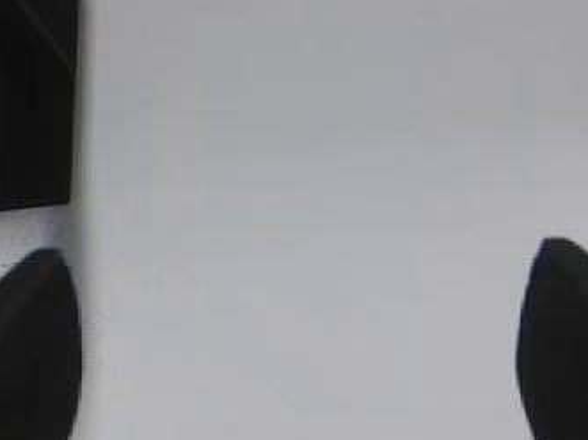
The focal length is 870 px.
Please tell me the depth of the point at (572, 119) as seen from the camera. About 40.9 cm
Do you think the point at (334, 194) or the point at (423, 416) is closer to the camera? The point at (423, 416)
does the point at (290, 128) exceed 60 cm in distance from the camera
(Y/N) N
